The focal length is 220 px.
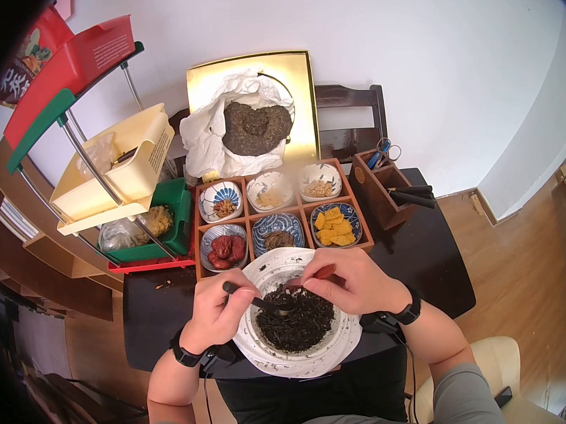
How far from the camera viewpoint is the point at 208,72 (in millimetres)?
389

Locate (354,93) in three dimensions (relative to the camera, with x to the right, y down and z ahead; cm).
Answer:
(18.3, -31.9, 49.3)

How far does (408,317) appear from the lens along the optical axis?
0.795ft

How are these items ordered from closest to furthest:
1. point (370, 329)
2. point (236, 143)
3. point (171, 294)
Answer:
point (370, 329), point (171, 294), point (236, 143)

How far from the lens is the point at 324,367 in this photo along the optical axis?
26.8 centimetres

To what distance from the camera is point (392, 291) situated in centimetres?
24.0

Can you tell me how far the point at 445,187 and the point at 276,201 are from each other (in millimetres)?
1469

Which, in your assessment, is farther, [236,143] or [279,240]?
[236,143]

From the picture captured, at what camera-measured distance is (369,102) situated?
50.2cm

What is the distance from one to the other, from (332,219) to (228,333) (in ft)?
0.90

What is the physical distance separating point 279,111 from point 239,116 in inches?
3.46

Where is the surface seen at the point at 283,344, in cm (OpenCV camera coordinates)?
(-0.5, 21.5, 30.7)

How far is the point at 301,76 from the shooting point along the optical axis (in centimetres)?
42.9

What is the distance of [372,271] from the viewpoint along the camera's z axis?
0.23 meters

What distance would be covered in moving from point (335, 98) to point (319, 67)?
0.351 ft

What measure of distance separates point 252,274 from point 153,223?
26.7cm

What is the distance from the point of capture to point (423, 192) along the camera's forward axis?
13.13 inches

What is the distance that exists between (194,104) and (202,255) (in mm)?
324

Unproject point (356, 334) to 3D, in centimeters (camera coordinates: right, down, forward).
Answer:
(11.1, 19.4, 28.8)

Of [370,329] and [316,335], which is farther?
[316,335]

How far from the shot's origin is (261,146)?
1.524 ft

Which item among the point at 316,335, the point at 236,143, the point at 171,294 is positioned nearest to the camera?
the point at 316,335

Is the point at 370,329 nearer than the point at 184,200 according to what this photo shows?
Yes
